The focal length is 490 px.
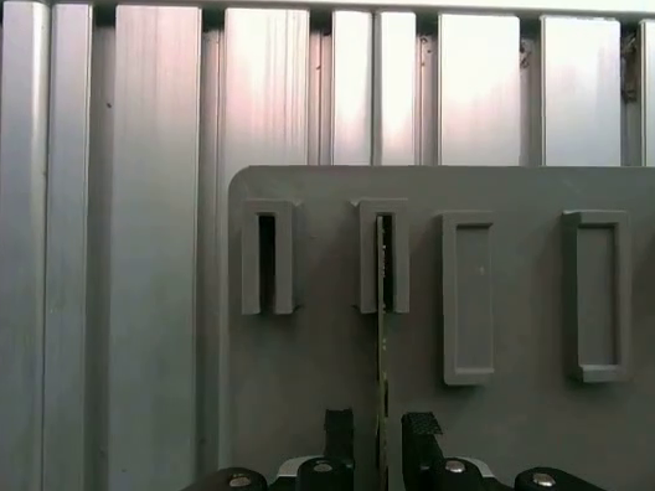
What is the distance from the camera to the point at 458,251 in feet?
0.538

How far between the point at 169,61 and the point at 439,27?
101 mm

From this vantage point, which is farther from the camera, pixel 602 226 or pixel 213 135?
pixel 213 135

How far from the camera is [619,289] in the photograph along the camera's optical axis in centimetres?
16.2

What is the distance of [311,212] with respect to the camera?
172mm

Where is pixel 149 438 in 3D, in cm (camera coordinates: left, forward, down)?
(6.4, 17.8, 6.9)

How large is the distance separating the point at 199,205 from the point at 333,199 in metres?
0.050

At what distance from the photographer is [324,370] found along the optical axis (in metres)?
0.172

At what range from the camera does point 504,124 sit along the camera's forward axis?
7.11 inches

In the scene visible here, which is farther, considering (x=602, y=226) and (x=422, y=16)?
(x=422, y=16)

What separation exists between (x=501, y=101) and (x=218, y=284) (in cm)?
12.5

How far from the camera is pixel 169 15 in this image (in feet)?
0.596

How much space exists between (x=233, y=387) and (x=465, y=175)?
0.111 metres

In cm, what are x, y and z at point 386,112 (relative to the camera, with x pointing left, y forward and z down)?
(-2.2, 18.1, -4.9)

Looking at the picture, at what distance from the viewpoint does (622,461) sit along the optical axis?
0.172 metres

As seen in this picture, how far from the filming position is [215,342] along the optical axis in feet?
0.588

